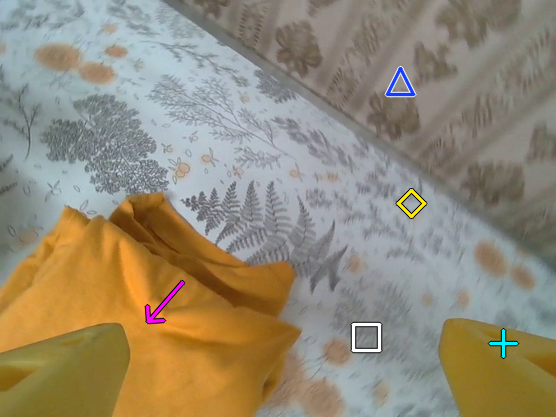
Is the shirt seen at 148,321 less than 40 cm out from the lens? yes
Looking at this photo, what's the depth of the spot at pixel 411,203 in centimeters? 37.3
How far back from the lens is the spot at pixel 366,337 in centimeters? 28.8
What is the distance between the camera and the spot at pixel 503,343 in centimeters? 7.4
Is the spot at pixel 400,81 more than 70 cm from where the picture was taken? no
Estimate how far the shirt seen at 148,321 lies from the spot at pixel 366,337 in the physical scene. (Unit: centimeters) 17.8
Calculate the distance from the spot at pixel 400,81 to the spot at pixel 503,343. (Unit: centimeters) 35.2
